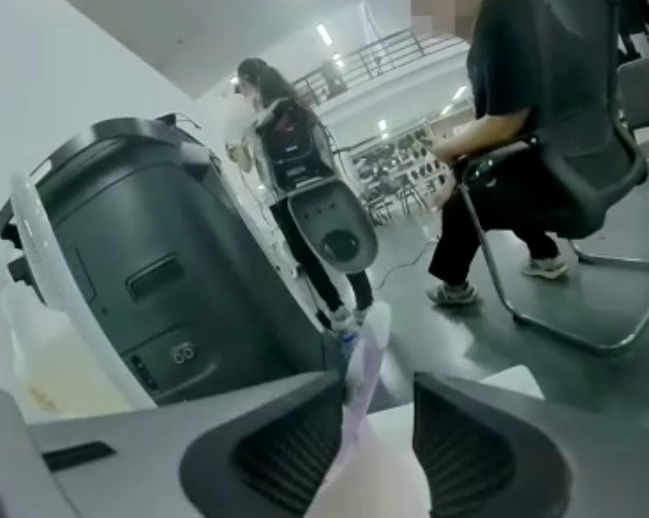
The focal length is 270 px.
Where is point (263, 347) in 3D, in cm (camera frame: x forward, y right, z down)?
(57.7, -13.6, 19.3)

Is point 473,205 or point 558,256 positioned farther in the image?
point 558,256

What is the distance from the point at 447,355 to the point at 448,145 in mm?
777

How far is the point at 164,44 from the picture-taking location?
12.081 ft

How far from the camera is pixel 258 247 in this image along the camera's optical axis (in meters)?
0.687

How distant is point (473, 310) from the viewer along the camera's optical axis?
1.088m

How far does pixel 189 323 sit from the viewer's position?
1.734 ft

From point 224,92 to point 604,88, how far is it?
623.0 centimetres

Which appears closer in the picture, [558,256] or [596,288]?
[596,288]

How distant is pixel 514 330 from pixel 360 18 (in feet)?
20.840

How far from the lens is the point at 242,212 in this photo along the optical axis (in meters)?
0.689

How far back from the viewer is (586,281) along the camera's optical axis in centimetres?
75.6

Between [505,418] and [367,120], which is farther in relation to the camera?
[367,120]

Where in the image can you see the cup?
(357, 508)

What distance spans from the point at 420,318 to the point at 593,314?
80.3cm

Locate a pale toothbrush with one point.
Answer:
(357, 363)

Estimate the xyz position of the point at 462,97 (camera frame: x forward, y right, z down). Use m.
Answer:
(4.544, 2.799, -3.434)

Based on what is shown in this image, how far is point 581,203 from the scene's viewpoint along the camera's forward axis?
420mm

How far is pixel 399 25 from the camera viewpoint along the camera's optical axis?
4.226m
